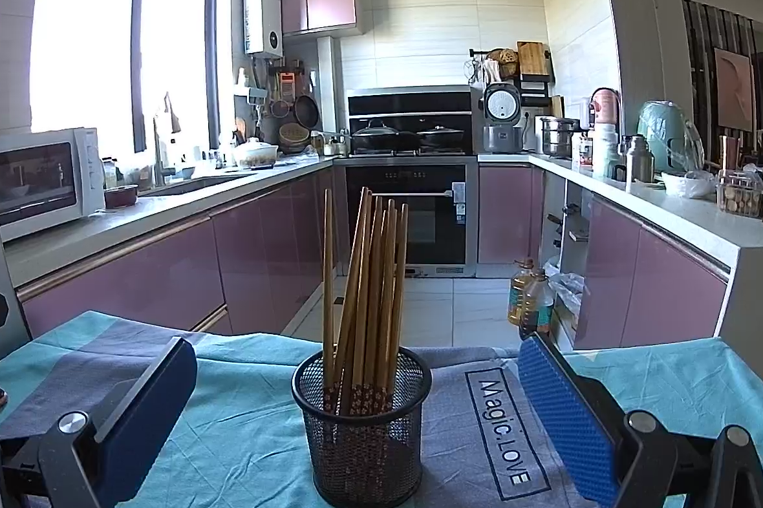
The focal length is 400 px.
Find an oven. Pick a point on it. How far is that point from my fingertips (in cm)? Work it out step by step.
Where the fingertips would meet: pixel (358, 339), depth ≈ 12.9 cm
Oven: pixel (436, 187), depth ≈ 245.5 cm
Forward = object depth - fingertip depth = 245.5 - 12.9 = 232.6 cm
Right of the fingertips ≈ 51.0 cm
Down from the fingertips ≈ -30.6 cm
Straight-line distance = √(forward² + right² + down²) = √(232.6² + 51.0² + (-30.6)²) = 240.1 cm
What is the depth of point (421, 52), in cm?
275.1
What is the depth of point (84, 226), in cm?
85.5
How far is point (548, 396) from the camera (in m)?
0.09
